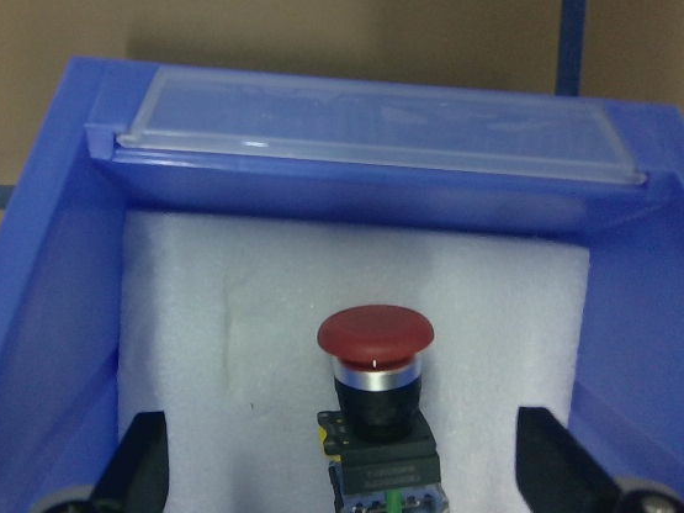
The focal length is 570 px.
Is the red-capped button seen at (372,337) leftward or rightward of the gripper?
My answer: right.
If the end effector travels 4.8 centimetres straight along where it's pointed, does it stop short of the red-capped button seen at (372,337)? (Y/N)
N
